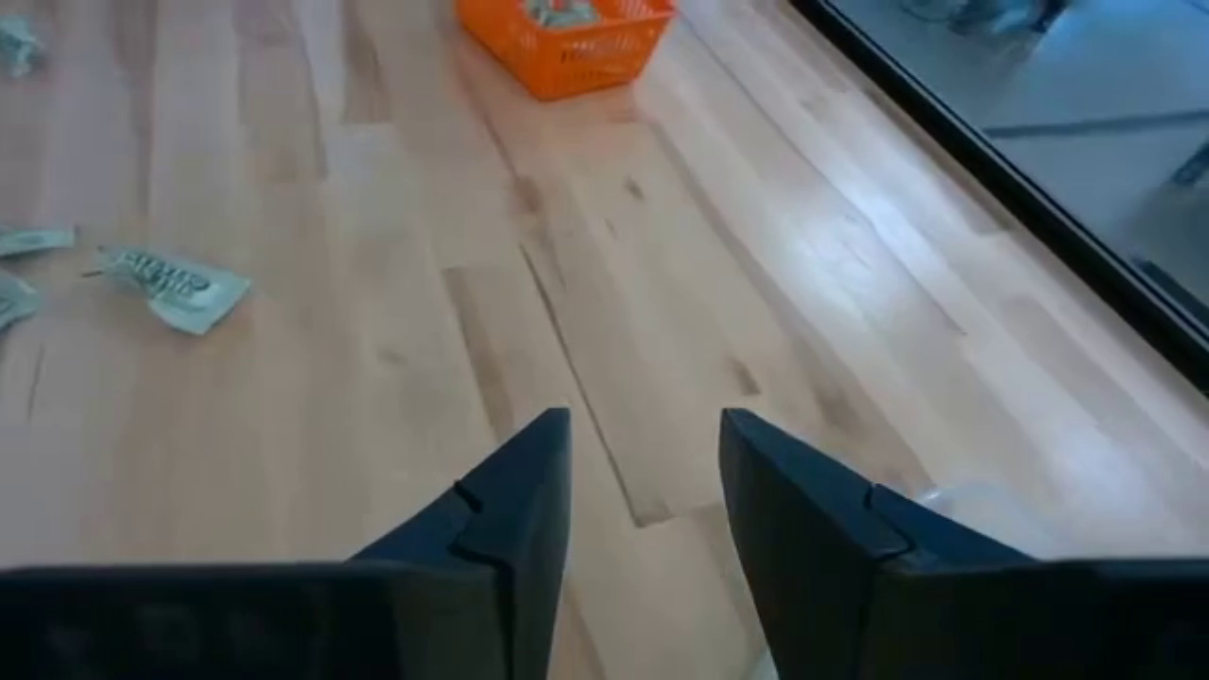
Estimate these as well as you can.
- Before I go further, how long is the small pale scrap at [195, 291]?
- 6.2 cm.
